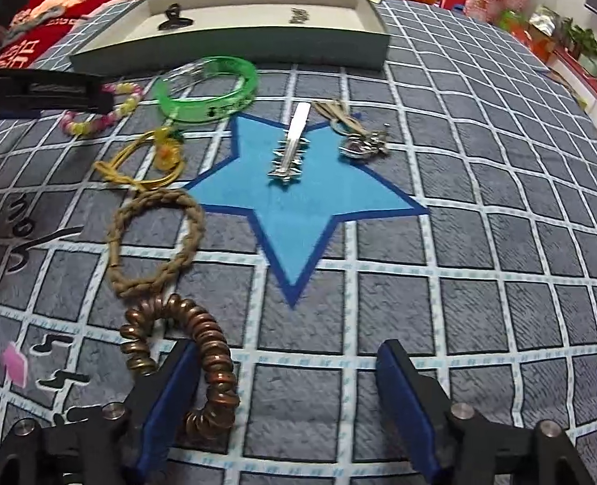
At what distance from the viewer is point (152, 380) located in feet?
0.27

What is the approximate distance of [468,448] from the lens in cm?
5.8

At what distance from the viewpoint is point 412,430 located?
0.249ft

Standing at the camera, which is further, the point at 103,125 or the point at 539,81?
the point at 539,81

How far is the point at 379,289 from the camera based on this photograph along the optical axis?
0.14 meters

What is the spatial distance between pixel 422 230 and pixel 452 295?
0.119ft

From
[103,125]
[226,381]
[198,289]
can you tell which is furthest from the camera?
[103,125]

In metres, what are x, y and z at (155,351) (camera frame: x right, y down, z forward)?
(-0.057, 0.043, 0.118)

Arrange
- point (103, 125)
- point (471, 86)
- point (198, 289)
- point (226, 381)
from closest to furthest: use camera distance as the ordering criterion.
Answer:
point (226, 381) → point (198, 289) → point (103, 125) → point (471, 86)

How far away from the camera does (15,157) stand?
189mm

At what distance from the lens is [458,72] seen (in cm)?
26.6

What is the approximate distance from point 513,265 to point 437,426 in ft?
0.39

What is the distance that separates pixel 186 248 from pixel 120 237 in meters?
0.04

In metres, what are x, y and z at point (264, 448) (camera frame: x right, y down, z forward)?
(-0.012, 0.073, 0.100)

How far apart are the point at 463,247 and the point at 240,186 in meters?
0.12

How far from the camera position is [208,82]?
0.23 m

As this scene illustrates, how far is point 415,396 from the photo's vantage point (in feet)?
0.26

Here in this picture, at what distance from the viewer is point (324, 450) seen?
0.329ft

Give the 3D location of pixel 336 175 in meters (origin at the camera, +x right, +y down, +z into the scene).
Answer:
(0.020, -0.036, 0.174)

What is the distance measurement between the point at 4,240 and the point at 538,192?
35.1 cm

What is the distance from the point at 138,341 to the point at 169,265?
0.04m

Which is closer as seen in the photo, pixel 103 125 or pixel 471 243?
pixel 471 243
